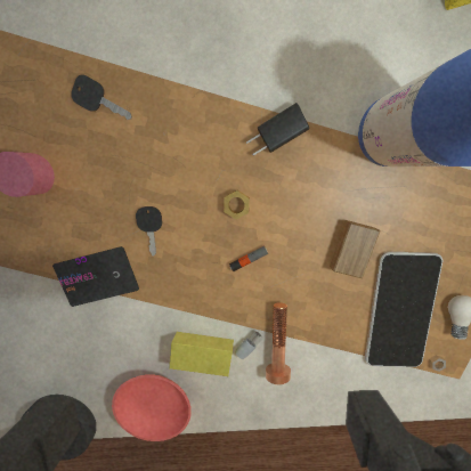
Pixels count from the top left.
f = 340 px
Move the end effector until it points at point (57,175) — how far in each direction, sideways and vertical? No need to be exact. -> Left by 188 mm; up by 82 mm
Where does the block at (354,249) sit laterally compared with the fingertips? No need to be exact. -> Right by 122 mm
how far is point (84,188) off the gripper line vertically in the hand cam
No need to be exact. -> Up by 68 mm
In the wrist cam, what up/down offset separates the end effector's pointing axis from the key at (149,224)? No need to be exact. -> Up by 31 mm
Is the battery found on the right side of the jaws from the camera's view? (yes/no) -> Yes
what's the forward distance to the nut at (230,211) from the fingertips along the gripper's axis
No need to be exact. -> Around 243 mm
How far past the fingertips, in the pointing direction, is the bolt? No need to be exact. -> Around 233 mm
